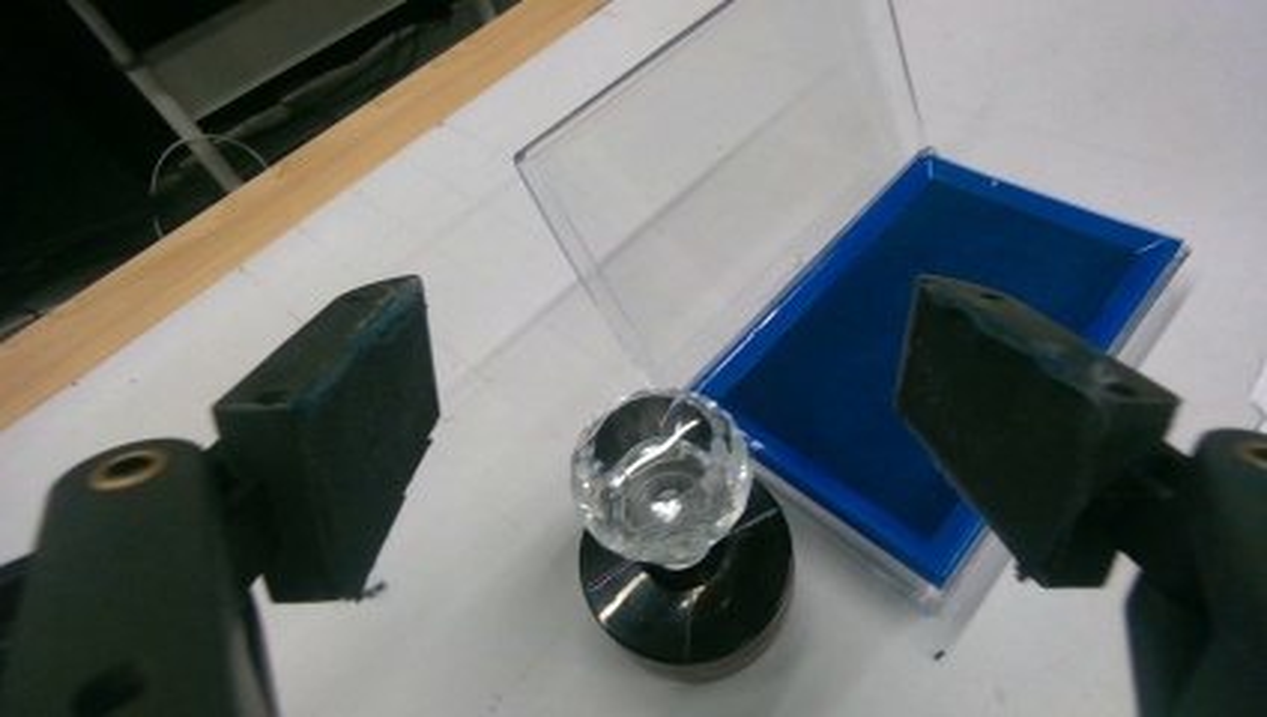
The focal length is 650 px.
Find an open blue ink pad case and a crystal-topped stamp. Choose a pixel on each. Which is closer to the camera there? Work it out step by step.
Open blue ink pad case: at (853, 354), depth ~ 19.2 cm
Crystal-topped stamp: at (664, 500), depth ~ 12.2 cm
Depths: 12.2 < 19.2
Answer: crystal-topped stamp
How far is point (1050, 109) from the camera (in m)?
0.258
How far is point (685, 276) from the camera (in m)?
0.199
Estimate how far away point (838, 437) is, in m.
0.177
